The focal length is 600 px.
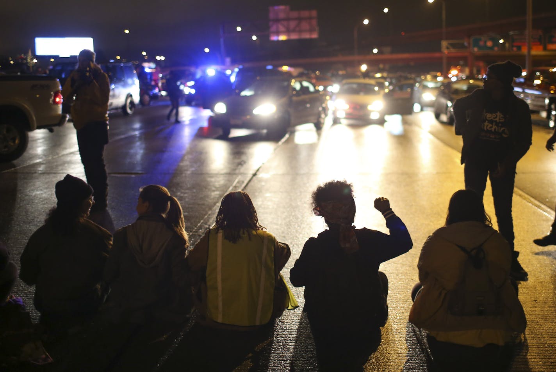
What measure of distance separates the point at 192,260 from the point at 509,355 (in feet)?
6.76

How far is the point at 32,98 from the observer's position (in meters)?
11.6

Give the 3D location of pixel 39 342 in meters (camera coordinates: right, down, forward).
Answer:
(-1.40, 0.92, 3.51)

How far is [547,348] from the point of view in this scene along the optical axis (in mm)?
3881

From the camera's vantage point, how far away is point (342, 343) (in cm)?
388

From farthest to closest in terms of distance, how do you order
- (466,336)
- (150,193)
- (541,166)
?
1. (541,166)
2. (150,193)
3. (466,336)

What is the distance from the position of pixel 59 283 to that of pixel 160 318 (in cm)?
73

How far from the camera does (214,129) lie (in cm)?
1925

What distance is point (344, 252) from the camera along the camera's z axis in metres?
3.66

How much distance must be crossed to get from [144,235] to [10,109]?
8.56 m

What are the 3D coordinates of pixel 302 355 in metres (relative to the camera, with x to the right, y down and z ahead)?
(0.15, 1.08, 3.81)

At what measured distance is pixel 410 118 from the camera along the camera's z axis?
24.4 meters

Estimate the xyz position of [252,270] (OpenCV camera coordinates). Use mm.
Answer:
(-168, 544, 3869)

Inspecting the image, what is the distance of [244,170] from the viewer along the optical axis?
11062mm

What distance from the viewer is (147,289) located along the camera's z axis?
13.6ft

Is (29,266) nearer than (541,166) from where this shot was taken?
Yes

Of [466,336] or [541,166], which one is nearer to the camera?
[466,336]

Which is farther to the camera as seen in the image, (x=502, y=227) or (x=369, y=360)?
(x=502, y=227)

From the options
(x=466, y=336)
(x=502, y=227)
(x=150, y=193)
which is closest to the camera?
(x=466, y=336)

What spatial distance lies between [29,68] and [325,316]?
792 inches

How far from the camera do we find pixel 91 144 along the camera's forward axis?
7664 mm

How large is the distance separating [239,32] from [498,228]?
244ft

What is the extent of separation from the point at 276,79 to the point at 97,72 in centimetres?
1161
